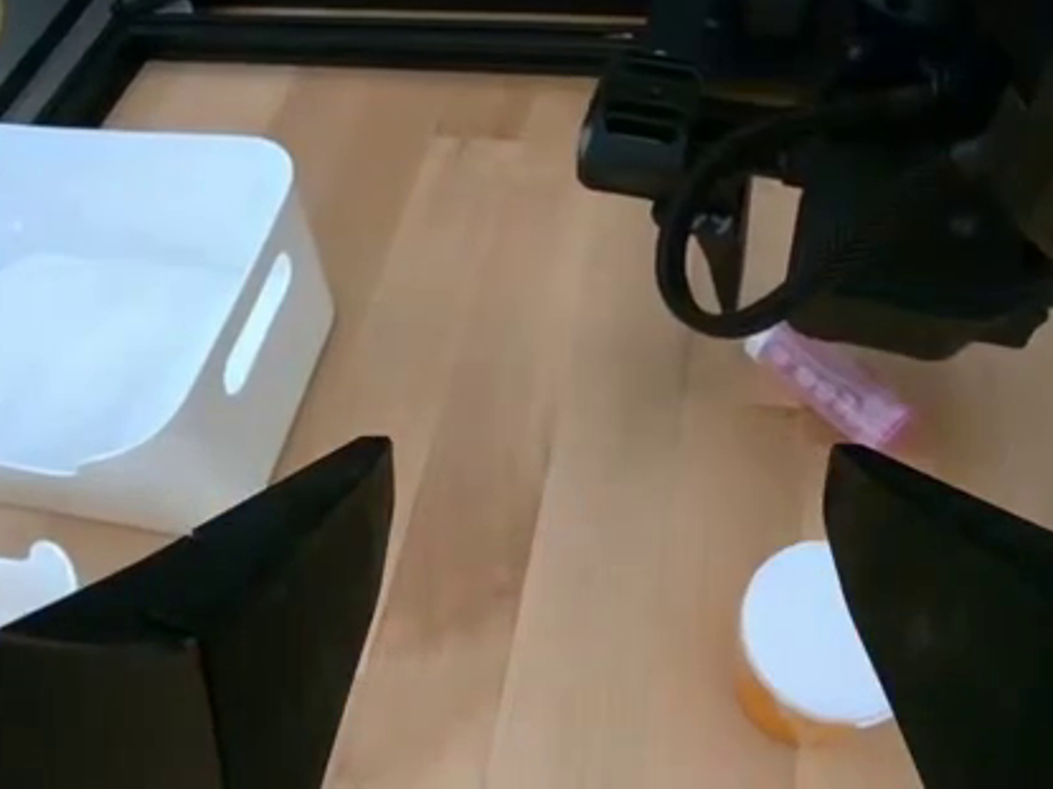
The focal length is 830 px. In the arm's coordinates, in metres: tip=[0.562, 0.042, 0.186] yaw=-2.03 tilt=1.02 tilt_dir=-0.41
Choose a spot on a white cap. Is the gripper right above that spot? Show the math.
White cap: pixel (815, 638)
Where the gripper would land: (626, 772)
Offset right in the picture ≈ 0.049 m
Offset up in the picture ≈ 0.015 m
Picture right, in the arm's axes = (cos(yaw), sin(yaw)) = (cos(-2.03), sin(-2.03)) = (-0.443, -0.896)
Picture up, in the arm's axes = (-sin(yaw), cos(yaw)) = (0.896, -0.443)
Move = offset right × picture right + offset up × picture up = 0.049 × (-0.443, -0.896) + 0.015 × (0.896, -0.443) = (-0.008, -0.051) m
Target = tip + move = (0.562, 0.042) + (-0.008, -0.051) = (0.554, -0.009) m
Distance to move = √((-0.008)² + (-0.051)²) = 0.052 m
Lined up (within 0.02 m)? 0.052 ≥ 0.02, so no
